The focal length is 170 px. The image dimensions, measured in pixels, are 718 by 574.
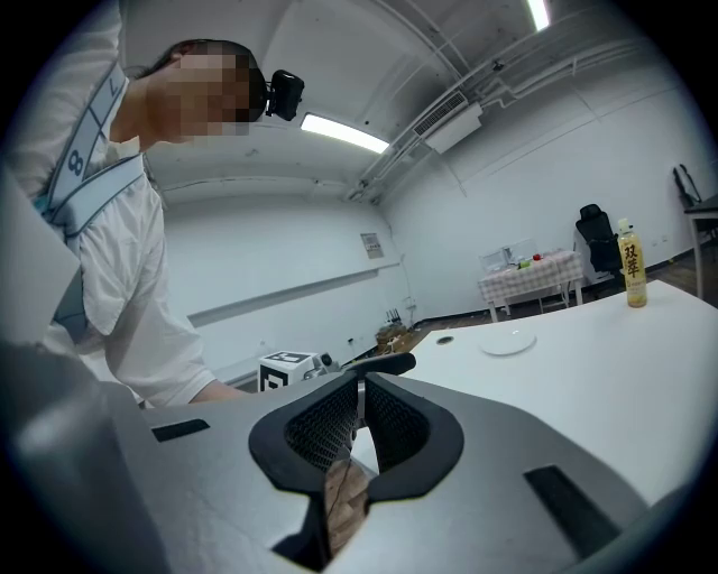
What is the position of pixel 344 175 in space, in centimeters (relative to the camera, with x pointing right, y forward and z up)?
(-26.1, 272.9, 210.4)

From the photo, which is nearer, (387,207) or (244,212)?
(244,212)

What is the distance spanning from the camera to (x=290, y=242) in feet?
7.998

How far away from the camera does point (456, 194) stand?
8.062 ft

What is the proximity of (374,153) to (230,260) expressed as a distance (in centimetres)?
284.9

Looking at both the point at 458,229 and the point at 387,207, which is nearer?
the point at 458,229

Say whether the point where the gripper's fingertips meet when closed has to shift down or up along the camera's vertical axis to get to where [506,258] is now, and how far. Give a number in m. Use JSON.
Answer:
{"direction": "up", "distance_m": 0.488}

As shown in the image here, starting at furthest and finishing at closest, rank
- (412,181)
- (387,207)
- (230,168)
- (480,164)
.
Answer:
(387,207) → (412,181) → (480,164) → (230,168)

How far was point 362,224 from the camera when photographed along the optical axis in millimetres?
3348

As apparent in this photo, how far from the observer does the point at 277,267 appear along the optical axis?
7.446 ft

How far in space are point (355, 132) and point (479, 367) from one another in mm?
2415

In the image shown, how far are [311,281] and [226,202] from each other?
181.7 cm

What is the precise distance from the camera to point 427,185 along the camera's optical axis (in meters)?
2.776

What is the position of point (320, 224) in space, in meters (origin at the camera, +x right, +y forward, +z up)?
(-0.679, 2.801, 1.154)

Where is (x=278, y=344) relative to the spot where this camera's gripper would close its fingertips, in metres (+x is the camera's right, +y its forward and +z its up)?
(-1.096, 2.036, -0.685)

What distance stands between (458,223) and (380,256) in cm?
159.2

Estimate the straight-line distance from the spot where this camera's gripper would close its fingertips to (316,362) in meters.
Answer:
0.134

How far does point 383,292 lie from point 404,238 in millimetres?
1278

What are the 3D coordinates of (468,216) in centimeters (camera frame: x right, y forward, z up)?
(182.3, 242.1, 124.1)

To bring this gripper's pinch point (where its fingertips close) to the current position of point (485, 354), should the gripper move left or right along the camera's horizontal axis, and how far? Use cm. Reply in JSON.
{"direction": "right", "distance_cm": 34.5}

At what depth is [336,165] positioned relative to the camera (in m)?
2.490

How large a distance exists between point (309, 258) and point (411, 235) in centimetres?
213.1

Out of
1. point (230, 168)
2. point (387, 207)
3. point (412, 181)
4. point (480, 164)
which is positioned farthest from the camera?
point (387, 207)

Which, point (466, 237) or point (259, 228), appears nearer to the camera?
point (259, 228)

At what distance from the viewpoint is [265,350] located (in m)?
2.025

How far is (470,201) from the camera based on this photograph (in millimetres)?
2310

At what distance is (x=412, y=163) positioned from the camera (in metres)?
2.767
